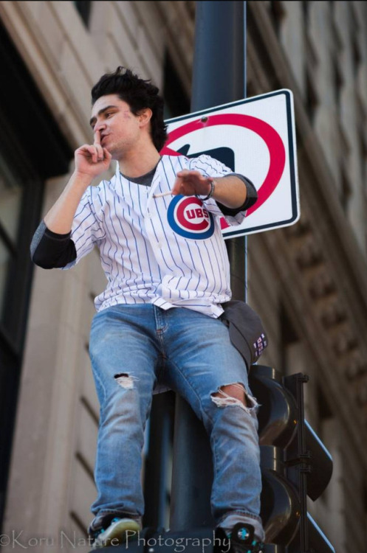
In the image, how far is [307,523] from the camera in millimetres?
4062

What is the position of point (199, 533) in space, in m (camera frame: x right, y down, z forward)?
(0.05, 0.91, 3.38)

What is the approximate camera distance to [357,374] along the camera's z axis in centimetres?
2377

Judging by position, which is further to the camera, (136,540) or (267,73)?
(267,73)

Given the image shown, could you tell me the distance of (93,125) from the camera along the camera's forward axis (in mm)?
4445

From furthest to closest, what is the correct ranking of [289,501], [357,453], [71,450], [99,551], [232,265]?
1. [357,453]
2. [71,450]
3. [232,265]
4. [289,501]
5. [99,551]

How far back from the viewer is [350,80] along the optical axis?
29969 mm

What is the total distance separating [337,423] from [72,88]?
13.5 metres

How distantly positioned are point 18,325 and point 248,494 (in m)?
6.86

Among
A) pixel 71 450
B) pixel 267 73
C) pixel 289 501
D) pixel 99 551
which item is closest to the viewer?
pixel 99 551

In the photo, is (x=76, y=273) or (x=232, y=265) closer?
(x=232, y=265)

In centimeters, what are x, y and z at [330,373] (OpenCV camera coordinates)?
(344, 227, 2242)

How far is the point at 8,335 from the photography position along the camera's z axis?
9.74m

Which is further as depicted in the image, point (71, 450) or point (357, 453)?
point (357, 453)

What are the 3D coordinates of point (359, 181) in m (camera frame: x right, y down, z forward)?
(5.16, -2.81, 28.11)

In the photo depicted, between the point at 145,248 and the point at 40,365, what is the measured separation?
5.94 metres

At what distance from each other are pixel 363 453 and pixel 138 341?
21.2 metres

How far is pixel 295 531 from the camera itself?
3.97 metres

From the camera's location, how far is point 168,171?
4426 mm

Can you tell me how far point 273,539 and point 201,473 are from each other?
39 cm

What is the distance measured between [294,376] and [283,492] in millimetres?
660

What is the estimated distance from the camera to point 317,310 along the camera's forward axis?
21.8m

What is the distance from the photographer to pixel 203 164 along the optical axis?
176 inches
